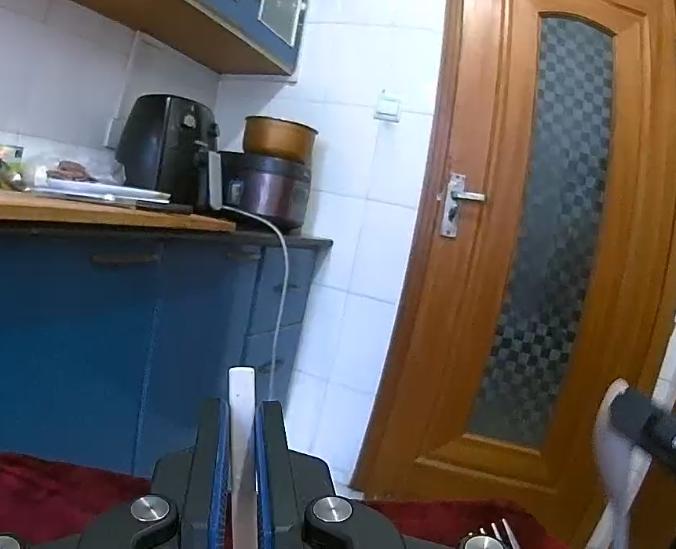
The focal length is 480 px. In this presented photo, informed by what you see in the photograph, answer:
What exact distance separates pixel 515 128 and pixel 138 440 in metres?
1.240

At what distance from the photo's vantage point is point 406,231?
146.3cm

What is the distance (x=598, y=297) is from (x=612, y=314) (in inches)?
2.62

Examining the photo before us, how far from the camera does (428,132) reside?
4.668ft

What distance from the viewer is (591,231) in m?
1.262

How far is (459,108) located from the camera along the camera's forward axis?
4.292 ft

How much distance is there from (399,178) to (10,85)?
1.109 meters

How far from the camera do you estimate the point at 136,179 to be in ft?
3.442

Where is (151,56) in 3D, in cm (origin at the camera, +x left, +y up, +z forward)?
(53.6, 66.6, 127.8)

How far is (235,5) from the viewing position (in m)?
1.126

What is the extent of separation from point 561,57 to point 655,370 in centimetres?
94.7

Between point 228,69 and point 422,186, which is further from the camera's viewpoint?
point 228,69

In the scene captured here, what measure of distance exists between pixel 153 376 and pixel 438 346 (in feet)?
2.662

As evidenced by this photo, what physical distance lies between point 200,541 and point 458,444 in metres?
1.425

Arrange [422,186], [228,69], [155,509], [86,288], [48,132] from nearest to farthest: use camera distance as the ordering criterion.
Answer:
[155,509]
[86,288]
[48,132]
[422,186]
[228,69]

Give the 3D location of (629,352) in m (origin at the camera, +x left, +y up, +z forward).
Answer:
(-0.873, -0.216, 1.235)

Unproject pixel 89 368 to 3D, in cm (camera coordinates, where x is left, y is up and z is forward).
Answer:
(39.1, -15.0, 68.7)

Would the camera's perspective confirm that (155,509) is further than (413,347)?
No

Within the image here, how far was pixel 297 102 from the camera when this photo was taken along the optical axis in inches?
61.14

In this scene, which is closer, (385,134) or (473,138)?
(473,138)

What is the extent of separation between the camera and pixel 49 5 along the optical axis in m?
0.895

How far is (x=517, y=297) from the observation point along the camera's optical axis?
1.316 meters

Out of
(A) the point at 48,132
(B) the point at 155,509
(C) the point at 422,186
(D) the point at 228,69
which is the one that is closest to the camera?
(B) the point at 155,509
